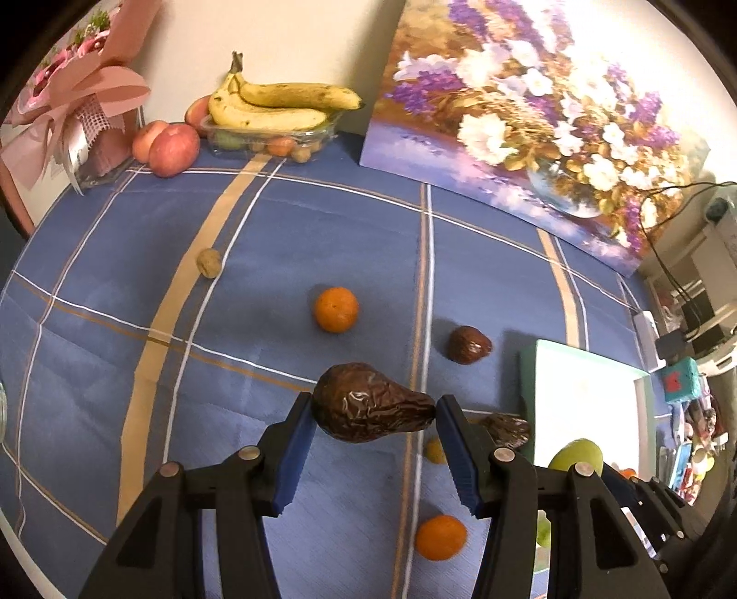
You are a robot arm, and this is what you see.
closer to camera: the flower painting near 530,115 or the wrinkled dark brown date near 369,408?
wrinkled dark brown date
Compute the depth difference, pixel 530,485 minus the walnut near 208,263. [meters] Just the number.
-0.159
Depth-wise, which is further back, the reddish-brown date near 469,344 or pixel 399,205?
pixel 399,205
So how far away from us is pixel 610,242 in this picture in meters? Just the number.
0.367
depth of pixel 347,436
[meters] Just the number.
0.100
